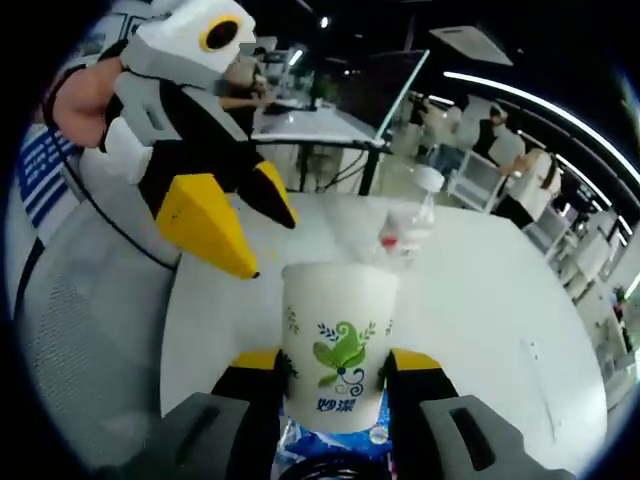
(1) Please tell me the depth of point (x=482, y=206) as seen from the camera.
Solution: 66.0 inches
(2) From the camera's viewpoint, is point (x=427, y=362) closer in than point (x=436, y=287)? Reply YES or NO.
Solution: YES
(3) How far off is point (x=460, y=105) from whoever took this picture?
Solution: 114.7 inches
